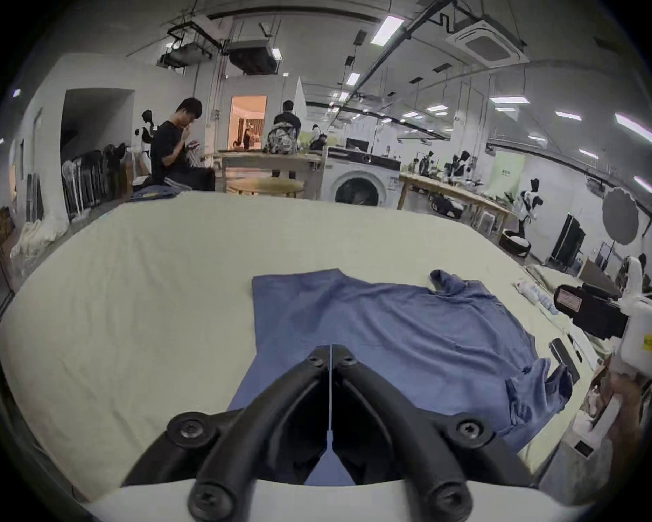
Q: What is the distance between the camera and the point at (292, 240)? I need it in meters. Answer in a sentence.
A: The camera is separated from the point at (292, 240) by 0.550 meters.
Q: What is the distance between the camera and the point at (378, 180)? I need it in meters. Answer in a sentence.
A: The camera is separated from the point at (378, 180) by 1.426 meters.
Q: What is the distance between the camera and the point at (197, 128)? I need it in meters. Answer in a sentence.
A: The camera is separated from the point at (197, 128) by 4.025 meters.
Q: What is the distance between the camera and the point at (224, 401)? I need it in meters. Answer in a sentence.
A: The camera is separated from the point at (224, 401) by 0.185 meters.
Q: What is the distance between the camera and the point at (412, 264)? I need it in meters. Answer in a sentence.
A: The camera is separated from the point at (412, 264) by 0.537 meters.
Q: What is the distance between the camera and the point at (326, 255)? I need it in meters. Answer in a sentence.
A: The camera is separated from the point at (326, 255) by 0.508 meters.
